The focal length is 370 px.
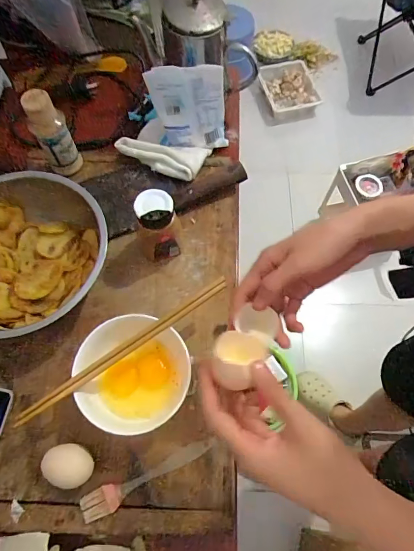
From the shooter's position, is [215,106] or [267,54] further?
[267,54]

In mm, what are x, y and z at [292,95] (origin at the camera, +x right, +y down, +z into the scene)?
(396, -838, 1697)

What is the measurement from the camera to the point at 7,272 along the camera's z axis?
18.84 inches

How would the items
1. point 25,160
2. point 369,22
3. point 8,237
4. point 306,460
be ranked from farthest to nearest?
point 369,22
point 25,160
point 8,237
point 306,460

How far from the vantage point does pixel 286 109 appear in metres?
1.665

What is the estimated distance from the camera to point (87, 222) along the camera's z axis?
53.7 cm

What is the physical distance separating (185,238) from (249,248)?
4.445 ft

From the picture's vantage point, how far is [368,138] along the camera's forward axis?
6.215 ft

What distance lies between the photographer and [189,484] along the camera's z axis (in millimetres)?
409

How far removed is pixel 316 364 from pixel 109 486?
912 millimetres

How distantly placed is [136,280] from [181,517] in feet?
0.954

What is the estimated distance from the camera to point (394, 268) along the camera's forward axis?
0.362 m

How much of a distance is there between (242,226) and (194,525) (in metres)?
1.566

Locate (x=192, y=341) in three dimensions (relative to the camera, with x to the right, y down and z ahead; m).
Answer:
(-0.020, 0.089, 0.492)

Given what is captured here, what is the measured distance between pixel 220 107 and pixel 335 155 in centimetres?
151.6

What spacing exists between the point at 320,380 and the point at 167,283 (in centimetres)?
84.9

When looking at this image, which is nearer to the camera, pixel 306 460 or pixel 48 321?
pixel 306 460

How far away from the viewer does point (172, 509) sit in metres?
0.400

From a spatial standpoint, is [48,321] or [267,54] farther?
[267,54]

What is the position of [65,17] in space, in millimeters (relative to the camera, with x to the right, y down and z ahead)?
(-255, -463, 656)

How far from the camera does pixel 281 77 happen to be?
171.8 cm

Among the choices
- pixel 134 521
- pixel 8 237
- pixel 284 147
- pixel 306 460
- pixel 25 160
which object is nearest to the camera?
pixel 306 460

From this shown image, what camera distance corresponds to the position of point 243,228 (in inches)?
72.95
